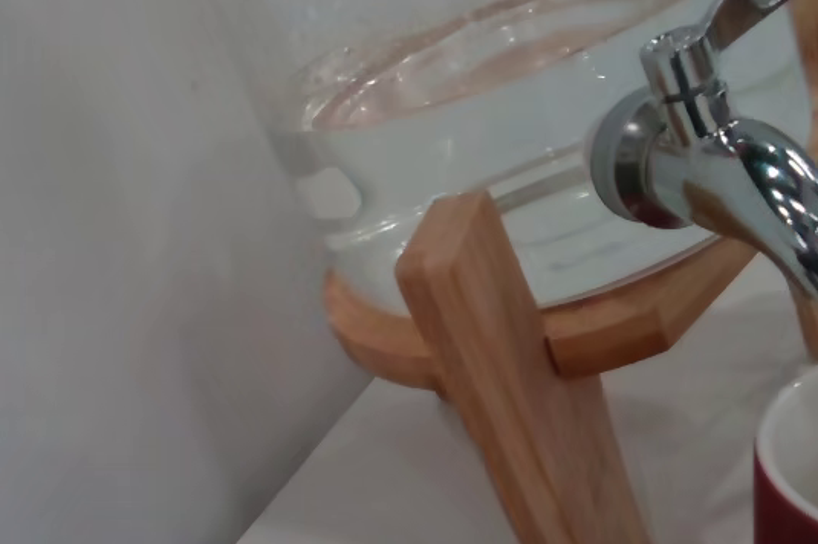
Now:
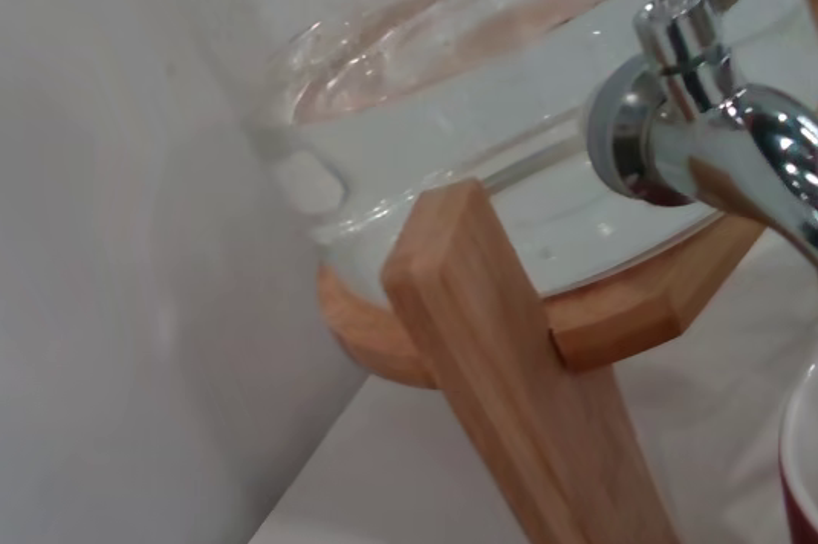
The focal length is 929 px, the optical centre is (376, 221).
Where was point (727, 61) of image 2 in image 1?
[722, 95]
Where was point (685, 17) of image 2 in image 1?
[687, 51]
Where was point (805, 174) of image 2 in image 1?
[790, 201]
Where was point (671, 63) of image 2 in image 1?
[673, 92]
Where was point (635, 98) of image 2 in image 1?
[636, 128]
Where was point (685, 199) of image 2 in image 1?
[679, 221]
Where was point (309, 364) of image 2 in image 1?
[305, 378]
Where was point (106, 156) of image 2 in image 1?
[128, 161]
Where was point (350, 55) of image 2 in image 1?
[367, 77]
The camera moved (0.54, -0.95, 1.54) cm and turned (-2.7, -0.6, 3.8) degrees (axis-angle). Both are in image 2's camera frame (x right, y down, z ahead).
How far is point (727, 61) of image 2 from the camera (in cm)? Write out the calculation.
Match in image 1: (722, 95)
Lens distortion: small
Corrected for the turn = (722, 95) rotated by (2.7, 0.6, -3.8) degrees = (725, 26)
Shift in y = 26 − 61 = -35 px
Pixels from centre = 26 − 221 = -195 px
Depth = (focal length × move down − pixels from centre × move ahead) ÷ shift = (929 × (-0.95) − (-195) × 1.54) ÷ (-35) = (-882.55 − (-300.3)) ÷ (-35) = -582.25 ÷ (-35) = 16.6 cm
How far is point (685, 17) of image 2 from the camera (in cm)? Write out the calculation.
Match in image 1: (687, 51)
Lens distortion: small
Corrected for the turn = (687, 51) rotated by (2.7, 0.6, -3.8) degrees = (688, -16)
Shift in y = -16 − 17 = -33 px
Pixels from centre = -16 − 221 = -237 px
Depth = (focal length × move down − pixels from centre × move ahead) ÷ shift = (929 × (-0.95) − (-237) × 1.54) ÷ (-33) = (-882.55 − (-364.98)) ÷ (-33) = -517.57 ÷ (-33) = 15.7 cm
